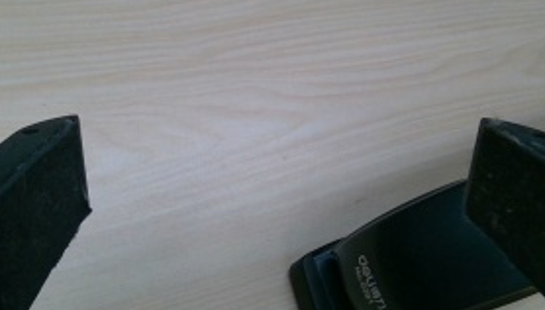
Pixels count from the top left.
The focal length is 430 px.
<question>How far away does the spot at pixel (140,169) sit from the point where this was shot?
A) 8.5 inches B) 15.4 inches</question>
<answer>A) 8.5 inches</answer>
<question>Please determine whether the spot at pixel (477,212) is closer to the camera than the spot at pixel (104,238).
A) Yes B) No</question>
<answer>A) Yes</answer>
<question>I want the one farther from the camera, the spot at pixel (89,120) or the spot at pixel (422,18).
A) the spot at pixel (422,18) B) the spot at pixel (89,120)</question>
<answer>A) the spot at pixel (422,18)</answer>
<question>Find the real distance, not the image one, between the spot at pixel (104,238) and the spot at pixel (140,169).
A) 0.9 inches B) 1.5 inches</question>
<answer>B) 1.5 inches</answer>
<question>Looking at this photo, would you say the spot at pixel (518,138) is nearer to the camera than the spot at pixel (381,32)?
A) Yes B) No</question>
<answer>A) Yes</answer>
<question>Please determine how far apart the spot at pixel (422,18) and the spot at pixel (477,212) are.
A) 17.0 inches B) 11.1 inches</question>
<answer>B) 11.1 inches</answer>
